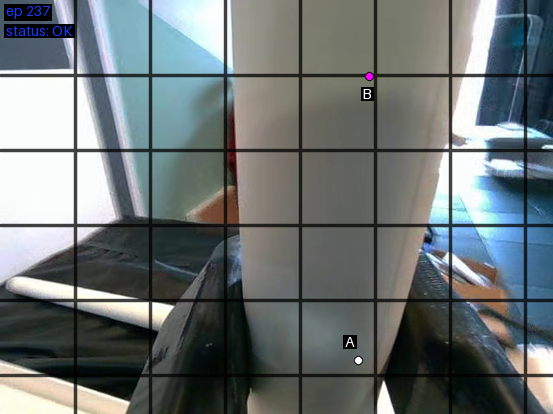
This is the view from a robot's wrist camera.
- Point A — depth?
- 6.3 cm
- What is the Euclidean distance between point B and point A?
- 4.8 cm
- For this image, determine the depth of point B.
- 5.4 cm
